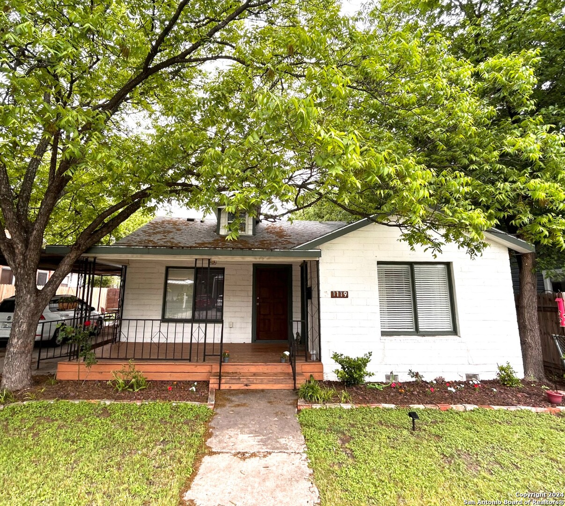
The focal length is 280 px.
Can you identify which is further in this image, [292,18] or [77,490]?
[292,18]

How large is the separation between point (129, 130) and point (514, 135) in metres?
8.58

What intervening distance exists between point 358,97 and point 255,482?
22.1 ft

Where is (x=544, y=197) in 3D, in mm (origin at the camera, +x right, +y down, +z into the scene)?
(4070, -868, 4355)

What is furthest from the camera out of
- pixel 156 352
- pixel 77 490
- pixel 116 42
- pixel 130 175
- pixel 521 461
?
pixel 156 352

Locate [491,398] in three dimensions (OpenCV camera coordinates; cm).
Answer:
(392, 273, 526)

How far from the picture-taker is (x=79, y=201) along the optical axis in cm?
759

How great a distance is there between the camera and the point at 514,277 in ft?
29.0

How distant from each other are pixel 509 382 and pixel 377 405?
123 inches

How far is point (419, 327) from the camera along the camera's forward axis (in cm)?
629

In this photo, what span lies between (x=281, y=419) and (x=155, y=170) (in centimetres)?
463

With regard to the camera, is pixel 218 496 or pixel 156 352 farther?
pixel 156 352

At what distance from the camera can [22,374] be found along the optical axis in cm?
512

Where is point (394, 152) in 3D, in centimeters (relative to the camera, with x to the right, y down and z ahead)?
(200, -179, 499)

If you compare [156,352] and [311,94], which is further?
[156,352]

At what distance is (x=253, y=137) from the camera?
3668 mm

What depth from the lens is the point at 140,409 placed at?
4.57m

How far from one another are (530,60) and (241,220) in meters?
6.31

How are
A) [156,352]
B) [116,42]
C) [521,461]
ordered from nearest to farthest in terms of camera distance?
[521,461] → [116,42] → [156,352]

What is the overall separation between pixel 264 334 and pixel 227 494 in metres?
5.44

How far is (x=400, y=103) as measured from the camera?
16.9 feet

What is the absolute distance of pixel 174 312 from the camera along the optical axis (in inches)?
321

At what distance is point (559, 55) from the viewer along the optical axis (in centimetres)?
582
